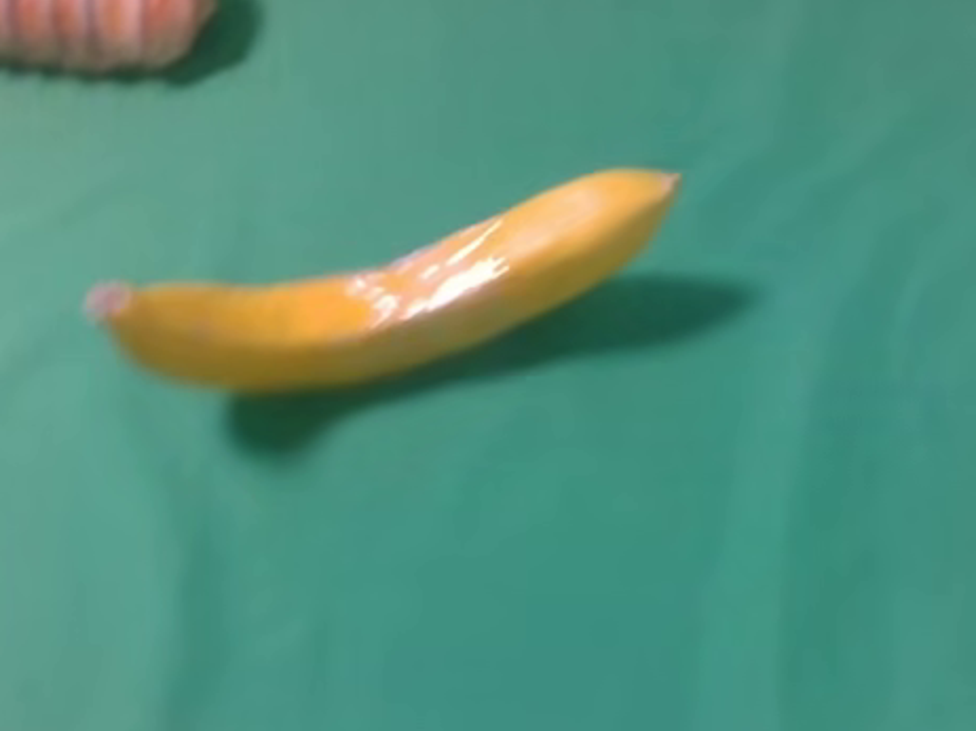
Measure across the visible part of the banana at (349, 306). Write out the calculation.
Real span ≈ 17.1 cm
Opposite edges: (128, 356), (650, 239)
Span in pixels = √((650 - 128)² + (356 - 239)²) = 535 px
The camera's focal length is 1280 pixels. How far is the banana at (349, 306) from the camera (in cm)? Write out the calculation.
Depth = focal length × real span / span in pixels = 1280 × 17.1 / 535 = 40.9 cm
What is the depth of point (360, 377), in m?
0.44
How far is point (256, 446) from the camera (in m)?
0.44
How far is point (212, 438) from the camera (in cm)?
43.9
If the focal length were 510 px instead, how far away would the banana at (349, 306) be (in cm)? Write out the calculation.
Depth = focal length × real span / span in pixels = 510 × 17.1 / 535 = 16.3 cm
